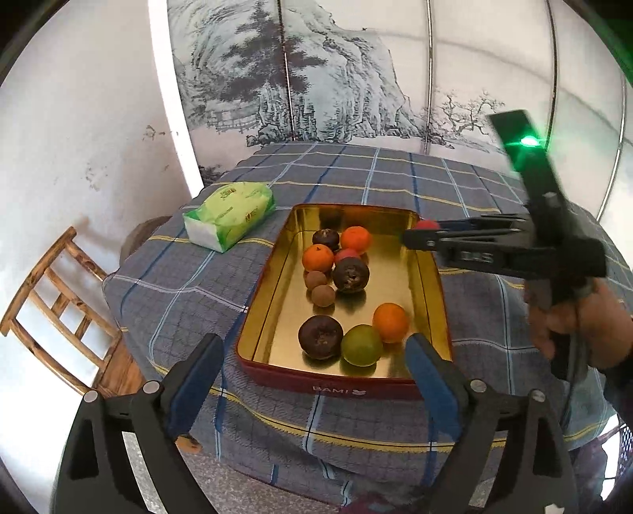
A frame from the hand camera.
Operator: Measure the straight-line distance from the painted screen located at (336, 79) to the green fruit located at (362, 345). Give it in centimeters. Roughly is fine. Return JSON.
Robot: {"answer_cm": 84}
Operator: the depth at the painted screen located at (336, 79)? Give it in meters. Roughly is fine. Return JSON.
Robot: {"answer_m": 0.64}
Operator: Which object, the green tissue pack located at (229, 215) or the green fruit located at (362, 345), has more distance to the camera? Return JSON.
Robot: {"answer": "green tissue pack"}
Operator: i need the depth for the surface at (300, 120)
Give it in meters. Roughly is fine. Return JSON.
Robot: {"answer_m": 0.78}
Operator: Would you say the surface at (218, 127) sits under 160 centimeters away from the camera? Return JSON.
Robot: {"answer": true}
